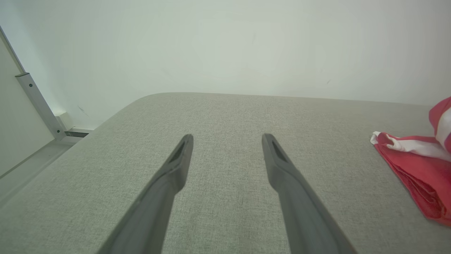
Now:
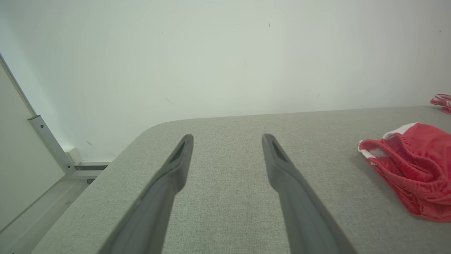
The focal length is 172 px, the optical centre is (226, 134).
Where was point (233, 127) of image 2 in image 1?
[233, 104]
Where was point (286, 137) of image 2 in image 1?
[291, 119]
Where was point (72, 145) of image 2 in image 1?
[63, 109]
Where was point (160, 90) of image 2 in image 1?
[159, 58]
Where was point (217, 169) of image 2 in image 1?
[209, 145]
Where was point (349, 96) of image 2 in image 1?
[362, 86]
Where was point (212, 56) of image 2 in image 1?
[219, 25]
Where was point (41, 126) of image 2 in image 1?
[30, 85]
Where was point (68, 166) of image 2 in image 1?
[58, 131]
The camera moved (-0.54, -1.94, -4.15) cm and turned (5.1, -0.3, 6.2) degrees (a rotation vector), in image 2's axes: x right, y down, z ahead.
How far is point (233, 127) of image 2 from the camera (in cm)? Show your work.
Same point in image 1: (233, 104)
Lens distortion: small
Corrected for the turn = (233, 104) rotated by (-5.1, 0.3, -6.2) degrees = (231, 119)
Disparity in y = 119 − 127 = -8 px, too small to triangulate
Depth ≈ 46.0 cm
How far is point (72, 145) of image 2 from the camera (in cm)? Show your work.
Same point in image 1: (63, 109)
Lens distortion: too large to triangulate
Depth ≈ 90.1 cm
